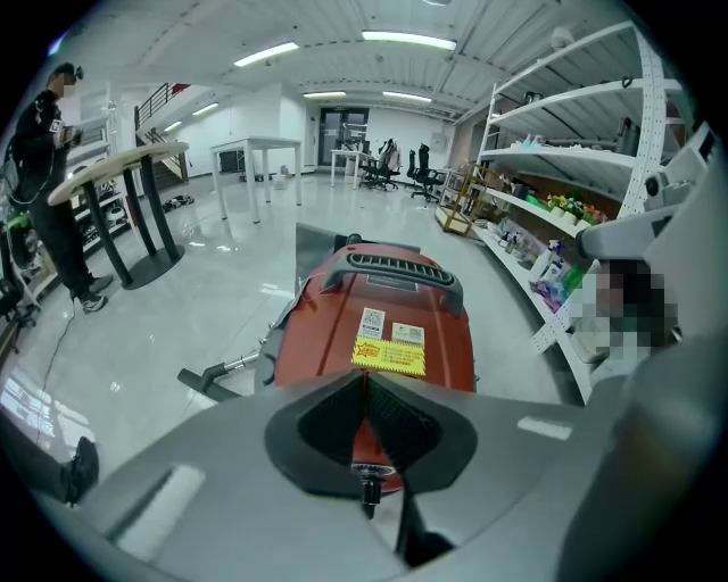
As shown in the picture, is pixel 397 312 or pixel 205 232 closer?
pixel 397 312

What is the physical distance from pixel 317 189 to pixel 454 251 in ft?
9.046

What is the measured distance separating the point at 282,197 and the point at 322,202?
74.5 centimetres

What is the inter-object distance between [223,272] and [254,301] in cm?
36.9

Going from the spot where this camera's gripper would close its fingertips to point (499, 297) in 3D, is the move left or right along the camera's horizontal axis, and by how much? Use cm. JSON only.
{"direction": "right", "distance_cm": 91.4}

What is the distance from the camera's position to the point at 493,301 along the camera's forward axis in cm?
91.5

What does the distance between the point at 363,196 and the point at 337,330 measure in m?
3.136

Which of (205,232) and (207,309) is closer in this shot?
(207,309)

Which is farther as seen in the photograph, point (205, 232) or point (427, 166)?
point (427, 166)

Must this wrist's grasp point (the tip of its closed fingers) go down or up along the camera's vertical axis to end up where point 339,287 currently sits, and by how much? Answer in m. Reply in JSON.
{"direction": "up", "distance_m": 0.055}

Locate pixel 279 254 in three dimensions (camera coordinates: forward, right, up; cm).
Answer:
(103.2, -53.1, 22.1)

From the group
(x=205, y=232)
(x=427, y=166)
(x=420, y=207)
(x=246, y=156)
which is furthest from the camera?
(x=427, y=166)

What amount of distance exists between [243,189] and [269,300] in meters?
3.676

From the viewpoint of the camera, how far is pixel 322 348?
0.134 metres

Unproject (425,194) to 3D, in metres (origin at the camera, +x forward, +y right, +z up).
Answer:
(3.387, 1.422, 2.068)

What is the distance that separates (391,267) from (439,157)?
6668 millimetres

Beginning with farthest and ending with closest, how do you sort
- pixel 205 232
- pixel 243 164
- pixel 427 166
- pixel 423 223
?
pixel 243 164 > pixel 427 166 > pixel 423 223 > pixel 205 232

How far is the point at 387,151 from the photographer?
3149 millimetres

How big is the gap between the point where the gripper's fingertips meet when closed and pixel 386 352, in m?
0.029

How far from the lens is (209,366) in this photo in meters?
0.446

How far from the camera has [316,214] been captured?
1.722 meters

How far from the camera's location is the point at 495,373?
554mm

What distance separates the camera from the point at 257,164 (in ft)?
12.969

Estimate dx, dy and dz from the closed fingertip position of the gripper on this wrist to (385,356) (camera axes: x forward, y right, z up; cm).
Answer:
(2.4, 1.1, -0.3)

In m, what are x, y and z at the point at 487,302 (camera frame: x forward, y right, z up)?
(0.897, 0.759, -0.089)

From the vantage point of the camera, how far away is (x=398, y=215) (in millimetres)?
2055

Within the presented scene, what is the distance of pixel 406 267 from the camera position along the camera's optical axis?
0.516 ft
